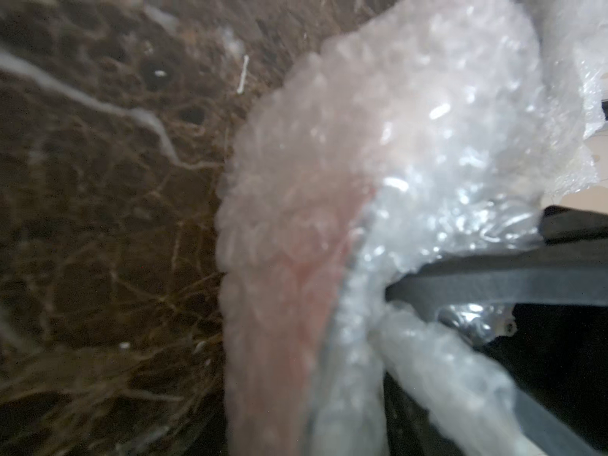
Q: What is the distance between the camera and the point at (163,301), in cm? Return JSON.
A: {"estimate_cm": 7.7}
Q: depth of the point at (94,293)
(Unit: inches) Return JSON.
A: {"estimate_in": 2.6}
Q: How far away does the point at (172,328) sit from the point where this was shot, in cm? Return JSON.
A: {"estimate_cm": 7.9}
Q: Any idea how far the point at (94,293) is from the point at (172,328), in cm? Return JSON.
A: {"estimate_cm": 2.2}
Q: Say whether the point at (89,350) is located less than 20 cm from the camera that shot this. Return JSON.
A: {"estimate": true}
